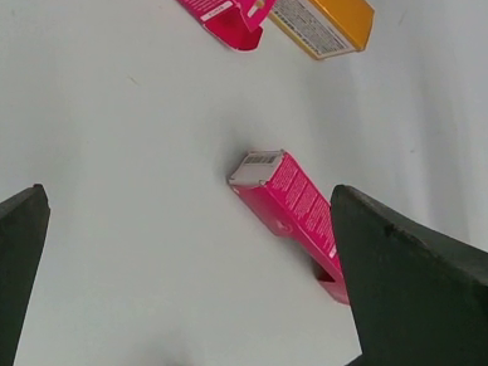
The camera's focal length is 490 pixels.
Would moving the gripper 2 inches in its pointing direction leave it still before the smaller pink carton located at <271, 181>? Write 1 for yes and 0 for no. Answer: 1
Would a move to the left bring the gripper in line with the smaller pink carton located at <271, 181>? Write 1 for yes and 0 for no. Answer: 0
